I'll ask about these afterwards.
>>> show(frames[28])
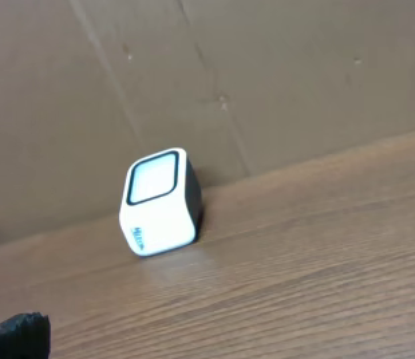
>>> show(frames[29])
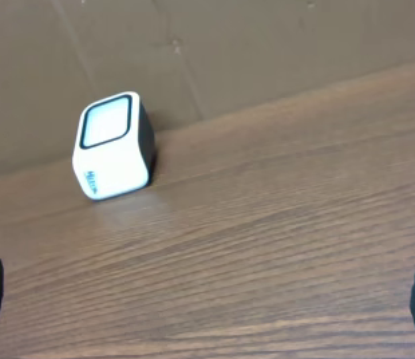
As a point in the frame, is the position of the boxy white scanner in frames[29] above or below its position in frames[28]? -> above
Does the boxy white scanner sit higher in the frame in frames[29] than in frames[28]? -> yes
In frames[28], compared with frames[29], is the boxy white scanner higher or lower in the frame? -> lower
